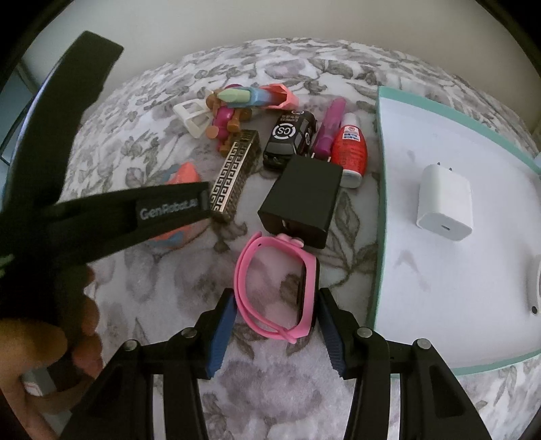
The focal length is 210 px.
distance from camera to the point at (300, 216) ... 0.115 m
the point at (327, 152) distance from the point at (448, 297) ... 0.141 m
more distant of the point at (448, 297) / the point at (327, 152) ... The point at (327, 152)
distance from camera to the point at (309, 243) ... 0.133 m
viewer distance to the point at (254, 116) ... 0.193 m
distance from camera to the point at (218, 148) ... 0.185 m
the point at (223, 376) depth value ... 0.117 m
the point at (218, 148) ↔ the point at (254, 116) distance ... 0.053 m
